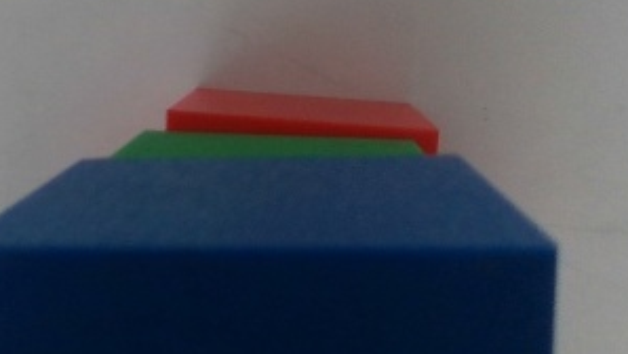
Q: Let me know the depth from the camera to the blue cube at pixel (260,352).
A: The scene depth at the blue cube at pixel (260,352) is 4.0in.
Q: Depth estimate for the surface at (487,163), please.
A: The picture puts the surface at (487,163) at a depth of 9.2in.
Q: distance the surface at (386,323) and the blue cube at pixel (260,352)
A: The actual distance between the surface at (386,323) and the blue cube at pixel (260,352) is close to 0.5in.
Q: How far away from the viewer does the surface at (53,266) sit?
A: The range from the camera to the surface at (53,266) is 3.9in.
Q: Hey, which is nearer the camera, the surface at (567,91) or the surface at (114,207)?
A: Checking the surface at (567,91) against the surface at (114,207), the one with less depth is the surface at (114,207).
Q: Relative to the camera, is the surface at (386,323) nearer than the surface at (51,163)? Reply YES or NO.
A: YES
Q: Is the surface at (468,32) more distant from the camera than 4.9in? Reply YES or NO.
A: YES
